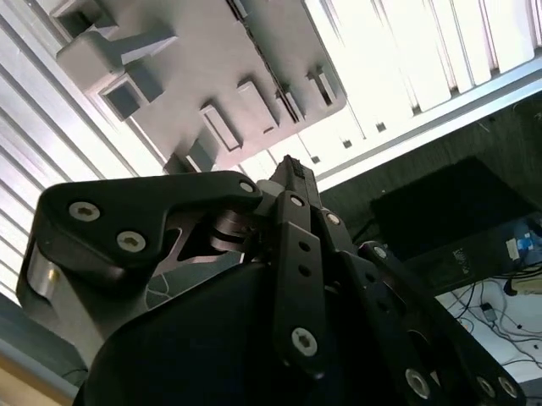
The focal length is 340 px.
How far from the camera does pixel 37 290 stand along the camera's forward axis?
0.080 metres

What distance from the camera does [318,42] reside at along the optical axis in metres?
0.317

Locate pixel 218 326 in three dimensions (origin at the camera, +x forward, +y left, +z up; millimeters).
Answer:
(69, 11, -26)

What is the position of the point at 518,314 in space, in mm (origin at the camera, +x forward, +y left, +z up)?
(1486, -1114, -512)

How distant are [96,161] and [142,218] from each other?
0.367 metres

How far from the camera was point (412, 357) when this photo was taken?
7.4 centimetres

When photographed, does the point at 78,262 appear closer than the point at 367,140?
Yes

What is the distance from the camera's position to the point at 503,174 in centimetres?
128.9

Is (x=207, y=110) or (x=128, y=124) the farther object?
(x=128, y=124)

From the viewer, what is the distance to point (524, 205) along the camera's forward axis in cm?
97.5

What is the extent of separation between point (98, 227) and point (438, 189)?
131.5 centimetres

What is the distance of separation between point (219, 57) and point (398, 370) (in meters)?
0.320

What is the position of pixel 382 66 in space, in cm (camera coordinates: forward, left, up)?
(33.1, -11.1, 13.3)

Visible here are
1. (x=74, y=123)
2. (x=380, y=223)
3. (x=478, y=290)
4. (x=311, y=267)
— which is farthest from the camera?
(x=478, y=290)

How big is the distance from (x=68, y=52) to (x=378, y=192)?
1291 mm

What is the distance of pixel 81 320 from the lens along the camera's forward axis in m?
0.071

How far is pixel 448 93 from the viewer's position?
34.3cm

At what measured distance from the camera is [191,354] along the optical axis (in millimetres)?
61

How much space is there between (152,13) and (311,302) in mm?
327

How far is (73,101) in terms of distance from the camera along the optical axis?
0.363 m

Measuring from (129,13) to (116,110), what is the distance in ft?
0.295

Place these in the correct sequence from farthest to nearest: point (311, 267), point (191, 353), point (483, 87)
point (483, 87) → point (311, 267) → point (191, 353)

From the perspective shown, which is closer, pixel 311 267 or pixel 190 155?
pixel 311 267
